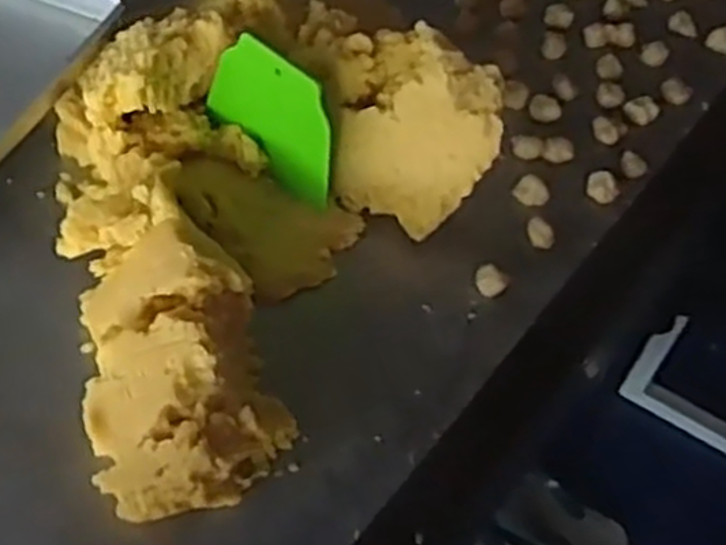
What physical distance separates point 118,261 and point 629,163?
37.3 centimetres

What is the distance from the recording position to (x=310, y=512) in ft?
1.875

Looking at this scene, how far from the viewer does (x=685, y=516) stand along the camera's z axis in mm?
1309

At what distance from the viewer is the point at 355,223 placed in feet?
2.269

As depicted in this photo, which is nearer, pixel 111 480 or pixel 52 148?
pixel 111 480

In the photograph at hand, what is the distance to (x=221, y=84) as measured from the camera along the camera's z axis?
691 millimetres

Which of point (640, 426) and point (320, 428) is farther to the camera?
point (640, 426)

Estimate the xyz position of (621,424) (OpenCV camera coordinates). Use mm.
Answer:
(331, 195, 1339)

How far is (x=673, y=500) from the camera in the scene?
1.312 metres

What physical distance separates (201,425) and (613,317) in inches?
34.29

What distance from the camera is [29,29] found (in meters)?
0.733

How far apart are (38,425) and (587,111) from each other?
1.508 ft

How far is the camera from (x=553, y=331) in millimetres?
1347

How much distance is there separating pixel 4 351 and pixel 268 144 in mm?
228

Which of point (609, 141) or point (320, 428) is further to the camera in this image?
point (609, 141)

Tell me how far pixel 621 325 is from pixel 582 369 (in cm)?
7.7

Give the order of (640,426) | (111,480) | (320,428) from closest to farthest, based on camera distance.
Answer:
(111,480), (320,428), (640,426)

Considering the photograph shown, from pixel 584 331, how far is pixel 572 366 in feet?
0.163

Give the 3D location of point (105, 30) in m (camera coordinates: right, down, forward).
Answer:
(-0.194, -0.182, 0.712)

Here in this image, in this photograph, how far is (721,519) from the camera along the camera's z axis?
4.292 ft

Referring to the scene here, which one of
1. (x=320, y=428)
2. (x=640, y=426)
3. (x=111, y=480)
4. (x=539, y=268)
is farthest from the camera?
(x=640, y=426)

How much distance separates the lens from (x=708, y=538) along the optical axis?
130.2 cm

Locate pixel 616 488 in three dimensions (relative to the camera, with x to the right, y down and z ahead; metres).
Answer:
(0.315, 0.271, 1.304)
